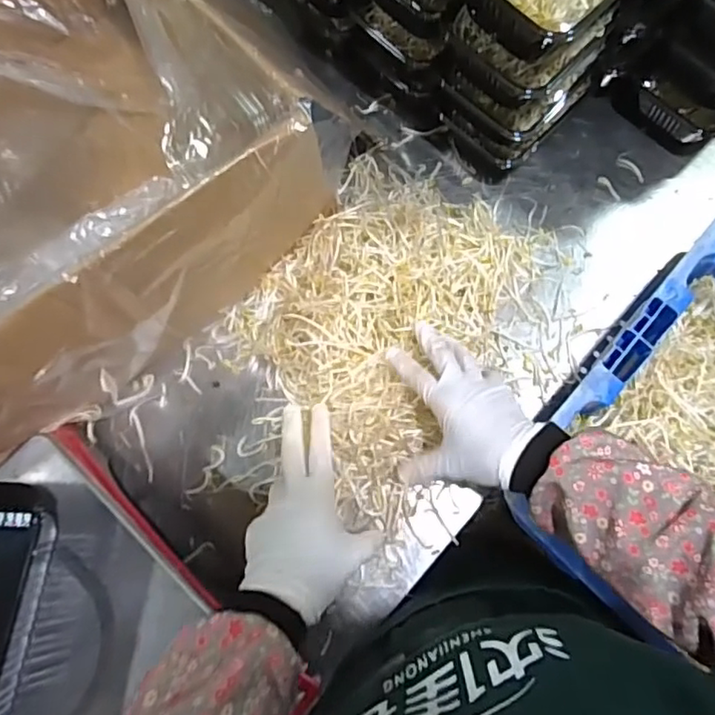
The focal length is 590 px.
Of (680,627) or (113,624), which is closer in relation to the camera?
(680,627)

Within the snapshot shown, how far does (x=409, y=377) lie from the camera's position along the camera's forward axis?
534 millimetres

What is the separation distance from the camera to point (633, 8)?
528 mm

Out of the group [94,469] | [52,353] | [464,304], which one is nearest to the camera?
[52,353]

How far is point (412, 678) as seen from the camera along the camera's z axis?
38.1 cm

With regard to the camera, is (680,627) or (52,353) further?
(52,353)

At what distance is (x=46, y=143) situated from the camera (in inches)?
27.16

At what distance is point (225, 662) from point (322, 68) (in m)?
0.609

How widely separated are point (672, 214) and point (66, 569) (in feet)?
2.182

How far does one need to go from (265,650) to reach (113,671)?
144 millimetres

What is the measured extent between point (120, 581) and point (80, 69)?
1.893ft

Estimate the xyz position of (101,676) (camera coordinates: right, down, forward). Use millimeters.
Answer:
(-176, 220, 497)

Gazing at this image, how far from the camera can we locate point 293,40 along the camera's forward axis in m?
0.693

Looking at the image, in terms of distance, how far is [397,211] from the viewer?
60.7 centimetres

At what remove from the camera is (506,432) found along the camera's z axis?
47.9 centimetres

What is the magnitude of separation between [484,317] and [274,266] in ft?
0.760

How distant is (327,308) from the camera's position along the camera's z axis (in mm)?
594

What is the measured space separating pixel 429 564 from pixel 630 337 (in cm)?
28.4

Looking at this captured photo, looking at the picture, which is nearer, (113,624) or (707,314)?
(113,624)

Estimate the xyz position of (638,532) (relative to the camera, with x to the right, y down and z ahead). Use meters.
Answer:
(0.191, 0.116, 0.399)

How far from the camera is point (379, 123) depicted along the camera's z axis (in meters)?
0.698

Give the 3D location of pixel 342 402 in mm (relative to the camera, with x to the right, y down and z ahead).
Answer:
(-10, 38, 577)

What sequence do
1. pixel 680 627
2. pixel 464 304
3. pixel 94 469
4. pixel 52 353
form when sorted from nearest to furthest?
1. pixel 680 627
2. pixel 52 353
3. pixel 94 469
4. pixel 464 304
